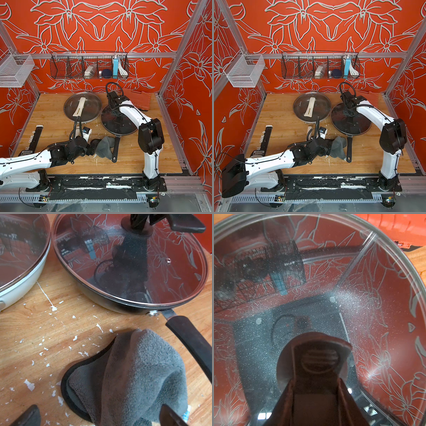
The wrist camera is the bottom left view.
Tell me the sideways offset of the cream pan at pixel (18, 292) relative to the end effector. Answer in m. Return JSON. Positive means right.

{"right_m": -0.122}

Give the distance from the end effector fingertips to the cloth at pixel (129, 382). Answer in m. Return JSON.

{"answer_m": 0.060}

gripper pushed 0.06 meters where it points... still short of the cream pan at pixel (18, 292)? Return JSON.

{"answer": true}

